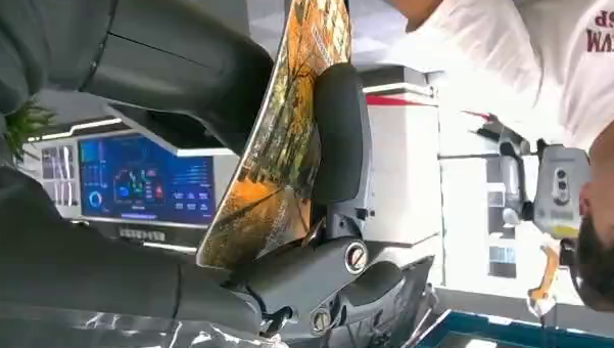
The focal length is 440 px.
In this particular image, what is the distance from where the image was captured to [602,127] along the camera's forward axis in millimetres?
701

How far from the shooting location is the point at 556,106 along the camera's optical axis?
2.313 feet

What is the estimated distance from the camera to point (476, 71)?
69.4cm

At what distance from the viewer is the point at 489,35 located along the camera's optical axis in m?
0.662

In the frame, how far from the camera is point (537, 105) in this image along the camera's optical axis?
28.09 inches

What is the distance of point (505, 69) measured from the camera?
682mm

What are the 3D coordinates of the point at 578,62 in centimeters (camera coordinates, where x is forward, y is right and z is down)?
(66.6, 41.6, -17.0)

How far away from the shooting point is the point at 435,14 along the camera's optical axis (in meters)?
0.643

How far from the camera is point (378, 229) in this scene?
5.193m

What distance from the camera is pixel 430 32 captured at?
66.7cm
